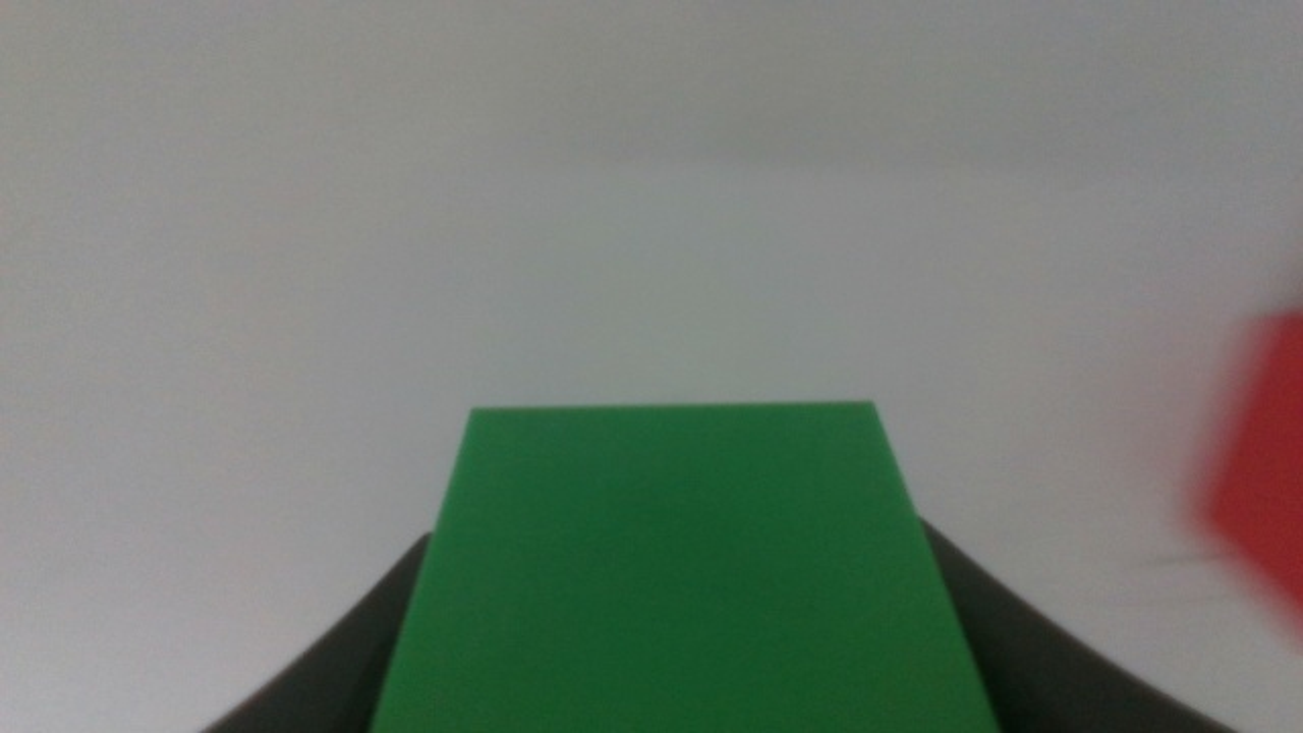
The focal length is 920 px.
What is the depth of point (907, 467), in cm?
20.4
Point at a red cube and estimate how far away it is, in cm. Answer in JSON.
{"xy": [1257, 479], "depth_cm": 19.2}
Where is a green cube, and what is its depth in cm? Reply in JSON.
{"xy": [693, 577], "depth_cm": 9.4}
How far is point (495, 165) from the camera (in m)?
0.18
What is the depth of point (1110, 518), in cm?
21.0
